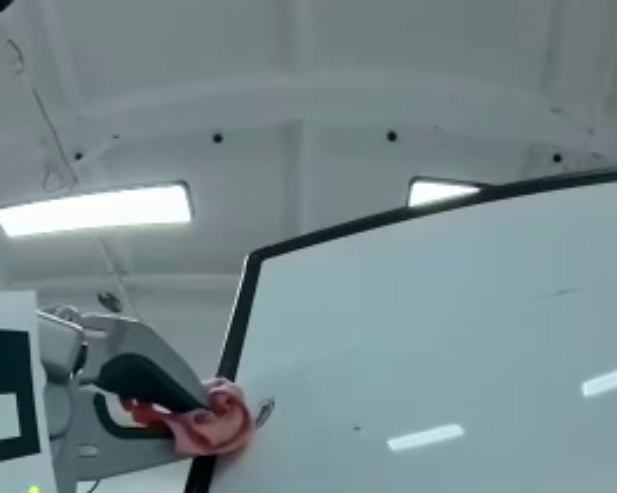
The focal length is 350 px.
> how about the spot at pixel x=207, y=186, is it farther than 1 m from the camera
Yes.
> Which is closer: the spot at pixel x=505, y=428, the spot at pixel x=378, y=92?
The spot at pixel x=505, y=428.
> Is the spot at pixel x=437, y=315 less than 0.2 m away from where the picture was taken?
No.
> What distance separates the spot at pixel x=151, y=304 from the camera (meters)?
Approx. 2.86 m.
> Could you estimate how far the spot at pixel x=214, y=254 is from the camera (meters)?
Approx. 2.78 m.
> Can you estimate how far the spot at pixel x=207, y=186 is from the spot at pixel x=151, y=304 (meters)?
Approx. 1.15 m.
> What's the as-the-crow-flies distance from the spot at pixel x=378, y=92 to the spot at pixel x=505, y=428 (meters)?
Approx. 2.22 m.
